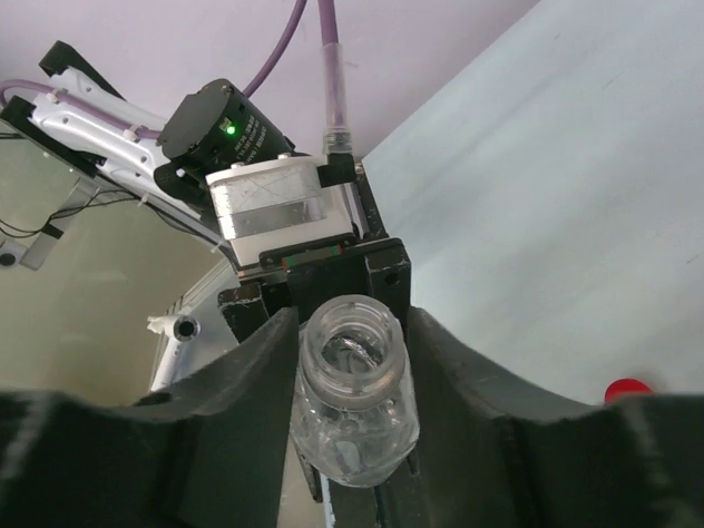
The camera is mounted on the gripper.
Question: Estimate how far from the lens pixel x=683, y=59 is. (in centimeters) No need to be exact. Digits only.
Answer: 42

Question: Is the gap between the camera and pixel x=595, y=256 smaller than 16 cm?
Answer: Nope

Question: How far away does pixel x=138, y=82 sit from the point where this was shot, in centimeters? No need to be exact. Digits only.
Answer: 68

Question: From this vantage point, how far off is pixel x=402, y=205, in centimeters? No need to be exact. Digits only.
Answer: 62

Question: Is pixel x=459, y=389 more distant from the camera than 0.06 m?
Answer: Yep

